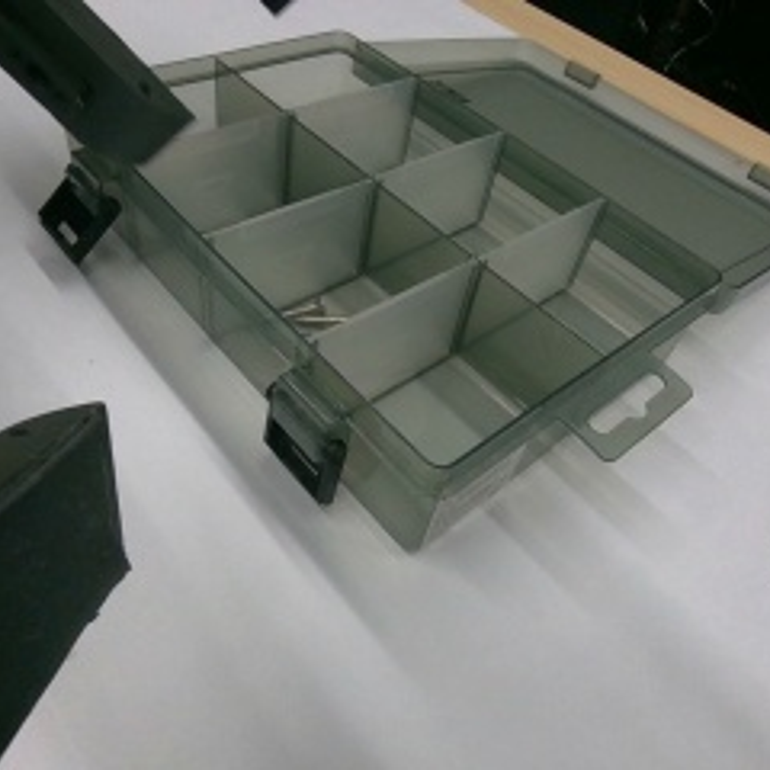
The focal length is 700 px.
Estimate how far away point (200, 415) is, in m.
0.205
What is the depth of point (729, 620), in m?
0.185
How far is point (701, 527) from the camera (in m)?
0.204
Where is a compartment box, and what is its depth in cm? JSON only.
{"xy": [409, 335], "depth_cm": 20.7}
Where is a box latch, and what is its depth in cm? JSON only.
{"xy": [303, 428], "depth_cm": 17.5}
